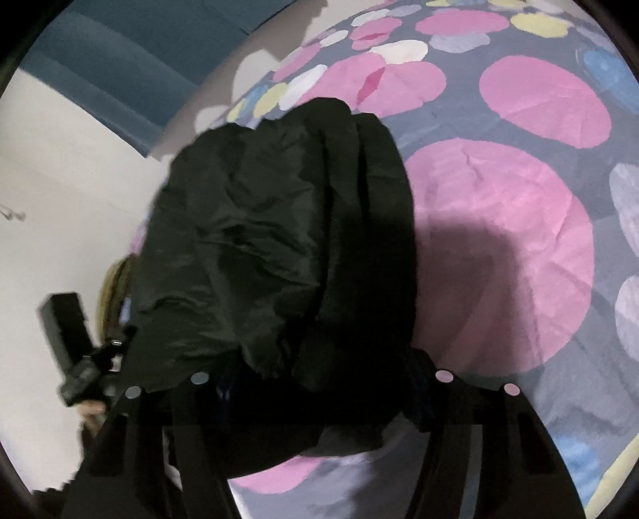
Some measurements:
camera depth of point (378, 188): 0.14 m
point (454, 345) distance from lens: 0.10 m
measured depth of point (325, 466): 0.12 m
